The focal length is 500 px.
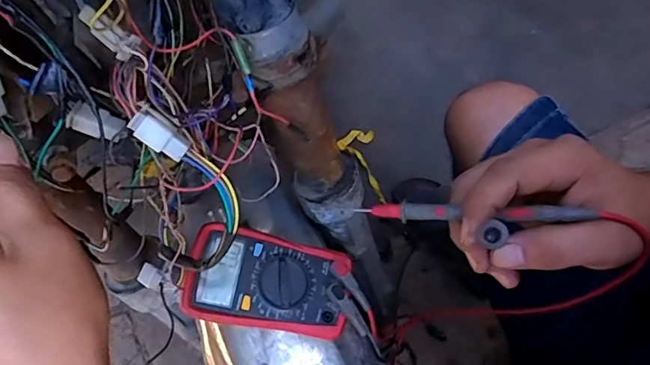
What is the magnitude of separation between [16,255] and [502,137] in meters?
0.460

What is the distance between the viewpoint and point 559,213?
0.279m

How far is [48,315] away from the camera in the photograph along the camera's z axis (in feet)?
0.629

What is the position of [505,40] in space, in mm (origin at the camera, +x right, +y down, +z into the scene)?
(430, -339, 1185)

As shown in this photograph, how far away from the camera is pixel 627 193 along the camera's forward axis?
11.32 inches

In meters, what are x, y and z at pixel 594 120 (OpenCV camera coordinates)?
(0.609, -0.139, 1.121)

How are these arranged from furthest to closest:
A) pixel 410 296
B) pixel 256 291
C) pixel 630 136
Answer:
pixel 630 136, pixel 410 296, pixel 256 291

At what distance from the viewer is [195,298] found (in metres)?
0.380

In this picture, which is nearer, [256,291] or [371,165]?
[256,291]

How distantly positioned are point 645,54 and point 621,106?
187 mm

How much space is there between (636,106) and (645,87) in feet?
0.222

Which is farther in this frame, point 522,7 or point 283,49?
point 522,7

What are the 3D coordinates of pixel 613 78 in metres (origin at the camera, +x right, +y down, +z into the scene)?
(0.684, -0.246, 1.176)

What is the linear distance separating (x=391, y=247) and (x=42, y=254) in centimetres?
85.2

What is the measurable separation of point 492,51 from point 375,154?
395 millimetres

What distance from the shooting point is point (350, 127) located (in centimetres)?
107.7

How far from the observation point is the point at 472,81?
114.4 centimetres

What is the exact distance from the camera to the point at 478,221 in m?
0.274

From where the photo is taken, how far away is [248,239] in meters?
0.406

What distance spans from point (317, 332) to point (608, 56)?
114.0cm

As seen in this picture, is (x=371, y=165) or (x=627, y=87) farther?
(x=627, y=87)

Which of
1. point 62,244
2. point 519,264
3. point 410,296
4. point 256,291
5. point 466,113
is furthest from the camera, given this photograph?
point 410,296

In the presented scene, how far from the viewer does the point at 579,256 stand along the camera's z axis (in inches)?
10.86
